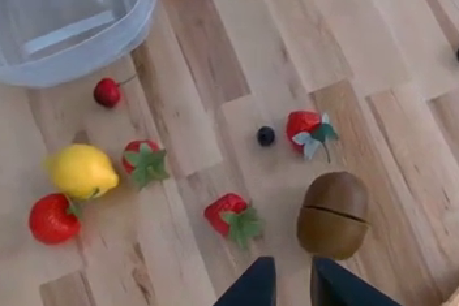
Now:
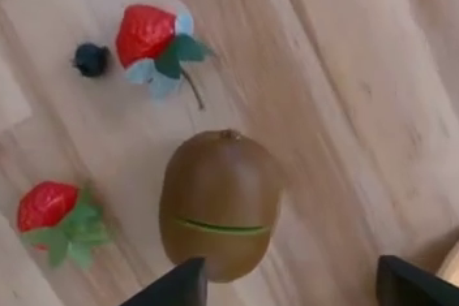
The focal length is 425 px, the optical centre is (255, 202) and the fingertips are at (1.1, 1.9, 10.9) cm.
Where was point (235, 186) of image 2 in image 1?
[352, 194]
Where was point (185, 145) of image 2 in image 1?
[318, 178]
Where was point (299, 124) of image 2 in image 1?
[377, 184]
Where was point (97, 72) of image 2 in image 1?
[268, 142]
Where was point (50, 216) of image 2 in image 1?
[235, 209]
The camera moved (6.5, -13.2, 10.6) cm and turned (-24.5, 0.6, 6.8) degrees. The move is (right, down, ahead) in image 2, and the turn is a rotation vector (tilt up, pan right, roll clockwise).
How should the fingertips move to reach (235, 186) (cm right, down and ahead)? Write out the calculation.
In image 1: (352, 194)
Lens distortion: small
With the camera's turn undone = (352, 194) rotated by (24.5, -0.6, -6.8) degrees = (345, -14)
Shift in y = -14 − 186 = -200 px
Pixels from centre = -14 − 202 = -216 px
Depth = (focal length × move down − pixels from centre × move ahead) ÷ shift = (425 × (-13.2) − (-216) × 10.6) ÷ (-200) = (-5610 − (-2289.6)) ÷ (-200) = -3320.4 ÷ (-200) = 16.6 cm
Right of the camera = (x − centre x) × depth ÷ focal length = (235 − 255) × 16.6 ÷ 425 = -0.8 cm
Down from the camera = (y − centre y) × depth ÷ focal length = (186 − 202) × 16.6 ÷ 425 = -0.6 cm
Offset = (right, down, depth) − fingertips = (-0.8, -0.6, 16.6) − (1.1, 1.9, 10.9) = (-1.9, -2.5, 5.7) cm
Between the fingers? no
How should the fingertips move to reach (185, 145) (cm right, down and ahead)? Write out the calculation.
In image 1: (318, 178)
Lens distortion: small
With the camera's turn undone = (318, 178) rotated by (24.5, -0.6, -6.8) degrees = (306, -29)
Shift in y = -29 − 145 = -174 px
Pixels from centre = -29 − 202 = -231 px
Depth = (focal length × move down − pixels from centre × move ahead) ÷ shift = (425 × (-13.2) − (-231) × 10.6) ÷ (-174) = (-5610 − (-2448.6)) ÷ (-174) = -3161.4 ÷ (-174) = 18.2 cm
Right of the camera = (x − centre x) × depth ÷ focal length = (185 − 255) × 18.2 ÷ 425 = -3.0 cm
Down from the camera = (y − centre y) × depth ÷ focal length = (145 − 202) × 18.2 ÷ 425 = -2.4 cm
Offset = (right, down, depth) − fingertips = (-3.0, -2.4, 18.2) − (1.1, 1.9, 10.9) = (-4.1, -4.3, 7.3) cm
Between the fingers? no
